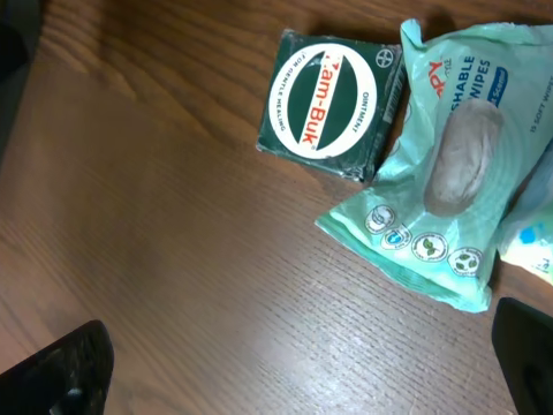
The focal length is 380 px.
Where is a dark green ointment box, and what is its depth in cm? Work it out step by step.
Location: (328, 105)
Opposite edges: (316, 167), (348, 39)
Apparent size = √((348 - 316)² + (167 - 39)²) = 132 px
Physical size ≈ 6.2 cm
Depth = focal length × physical size / apparent size = 380 × 6.2 / 132 = 17.8 cm
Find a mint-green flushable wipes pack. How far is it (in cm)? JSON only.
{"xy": [467, 163], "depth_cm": 14.4}
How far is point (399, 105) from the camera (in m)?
0.19
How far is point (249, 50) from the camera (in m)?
0.23
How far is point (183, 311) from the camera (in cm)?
26.2
